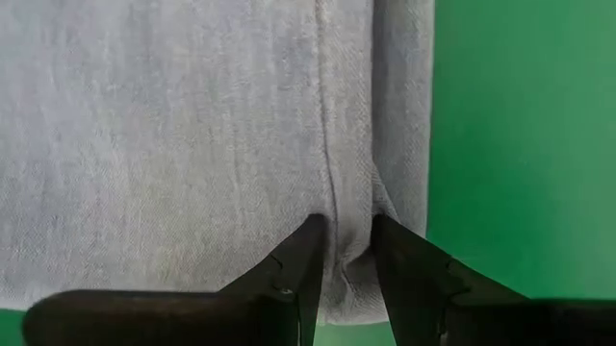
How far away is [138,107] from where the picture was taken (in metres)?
0.11

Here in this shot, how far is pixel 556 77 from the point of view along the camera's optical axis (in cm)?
9.3

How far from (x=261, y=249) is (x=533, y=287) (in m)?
0.10

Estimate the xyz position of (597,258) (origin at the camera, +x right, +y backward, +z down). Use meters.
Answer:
(0.093, -0.100, 0.027)

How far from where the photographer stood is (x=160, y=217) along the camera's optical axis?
0.390ft

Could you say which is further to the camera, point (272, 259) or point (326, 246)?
point (326, 246)

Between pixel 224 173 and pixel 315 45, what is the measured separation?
5.3 centimetres

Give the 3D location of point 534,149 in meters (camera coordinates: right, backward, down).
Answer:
(0.071, -0.098, -0.009)

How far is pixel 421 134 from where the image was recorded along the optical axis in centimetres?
10.1

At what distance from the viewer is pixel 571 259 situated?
0.10m

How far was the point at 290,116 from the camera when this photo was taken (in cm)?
10.4

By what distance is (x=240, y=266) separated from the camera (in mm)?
118

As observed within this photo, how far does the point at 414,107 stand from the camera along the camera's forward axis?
0.328 ft

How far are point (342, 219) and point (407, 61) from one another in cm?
5.5

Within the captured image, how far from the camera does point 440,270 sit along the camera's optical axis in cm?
6.6

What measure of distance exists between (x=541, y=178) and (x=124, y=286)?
160 mm

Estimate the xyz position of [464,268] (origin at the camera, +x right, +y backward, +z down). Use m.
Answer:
(0.033, -0.067, 0.020)

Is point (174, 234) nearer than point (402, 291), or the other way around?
point (402, 291)

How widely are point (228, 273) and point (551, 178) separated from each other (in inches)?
4.59

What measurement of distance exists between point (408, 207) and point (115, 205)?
111mm

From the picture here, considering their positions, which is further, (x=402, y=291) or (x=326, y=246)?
(x=326, y=246)
